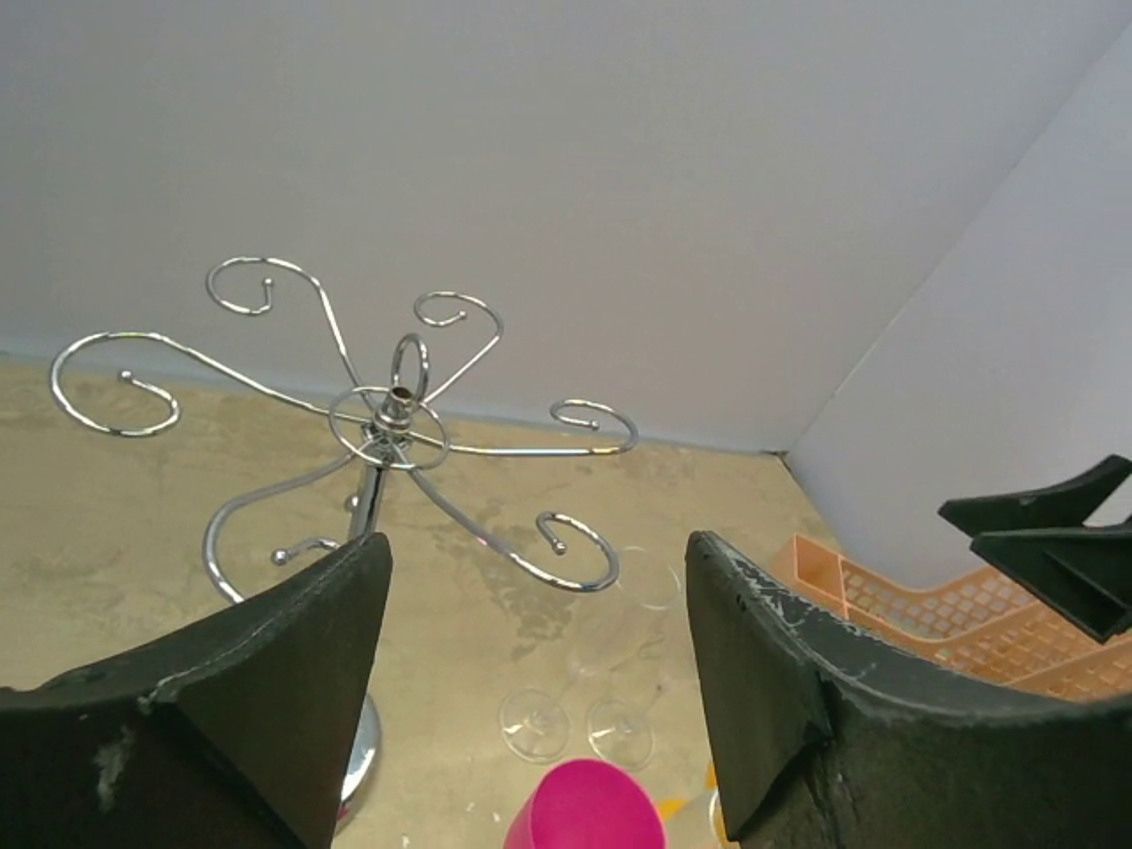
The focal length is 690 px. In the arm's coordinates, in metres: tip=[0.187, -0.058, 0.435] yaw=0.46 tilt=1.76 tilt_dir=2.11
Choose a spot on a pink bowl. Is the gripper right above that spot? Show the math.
Pink bowl: at (588, 805)
Spot straight below the gripper: below the picture
Error right in the picture ≈ 0.145 m
Error up in the picture ≈ 0.100 m
Picture right, in the arm's axes = (cos(yaw), sin(yaw)) = (cos(0.46), sin(0.46)) = (0.896, 0.444)
Picture up, in the arm's axes = (-sin(yaw), cos(yaw)) = (-0.444, 0.896)
Move = error right × picture right + error up × picture up = 0.145 × (0.896, 0.444) + 0.100 × (-0.444, 0.896) = (0.086, 0.154) m
Target = tip + move = (0.187, -0.058) + (0.086, 0.154) = (0.273, 0.096) m
Length of the move = √(0.086² + 0.154²) = 0.176 m
Lined up (within 0.02 m)? 0.176 ≥ 0.02, so no
